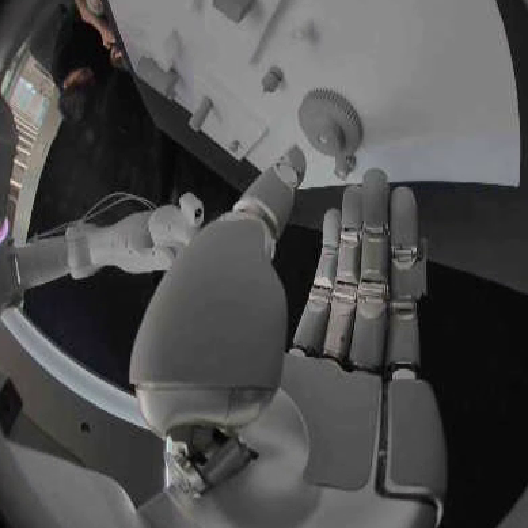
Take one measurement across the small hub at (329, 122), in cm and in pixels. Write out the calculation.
Real size ≈ 5.8 cm
Edges: (305, 95), (355, 152)
Apparent size = √((355 − 305)² + (152 − 95)²) = 76 px
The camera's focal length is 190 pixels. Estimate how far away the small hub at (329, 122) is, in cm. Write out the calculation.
Distance from the camera = focal length × real size / apparent size = 190 × 5.8 / 76 = 14.5 cm
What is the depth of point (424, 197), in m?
0.161
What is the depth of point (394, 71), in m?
0.083
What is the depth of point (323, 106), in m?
0.127
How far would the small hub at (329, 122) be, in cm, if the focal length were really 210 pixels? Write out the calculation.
Distance from the camera = focal length × real size / apparent size = 210 × 5.8 / 76 = 16.0 cm
